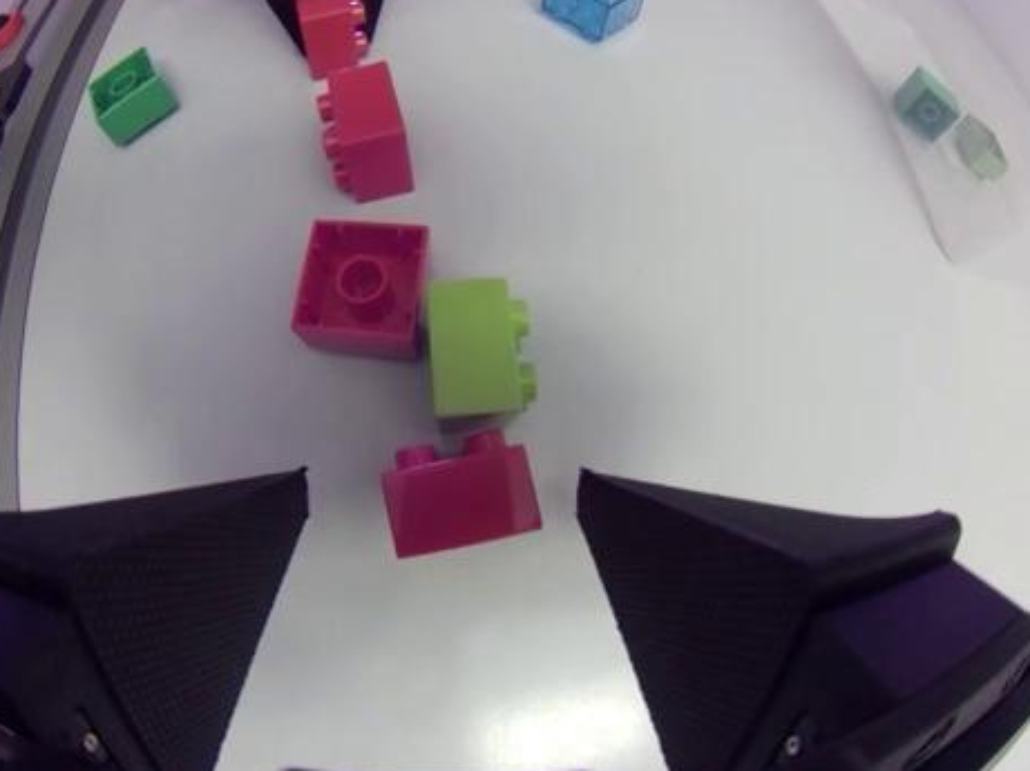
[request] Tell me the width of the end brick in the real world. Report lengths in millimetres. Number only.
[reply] 19
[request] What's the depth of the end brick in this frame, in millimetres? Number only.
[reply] 105
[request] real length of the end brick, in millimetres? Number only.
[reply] 32
